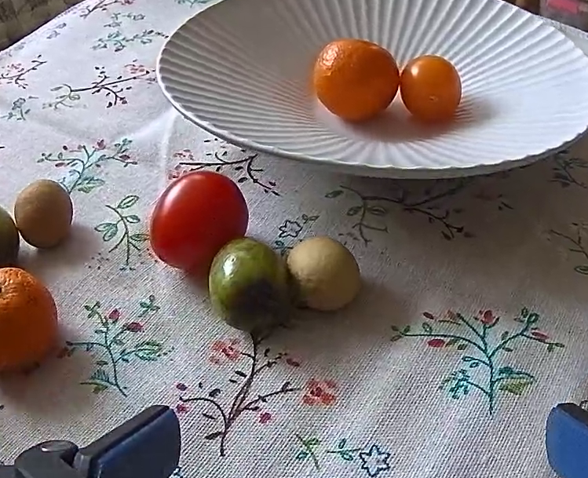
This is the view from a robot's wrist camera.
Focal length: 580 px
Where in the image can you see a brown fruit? 44,213
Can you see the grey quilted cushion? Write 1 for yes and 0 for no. 0
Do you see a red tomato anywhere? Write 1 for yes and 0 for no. 1
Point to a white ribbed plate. 242,47
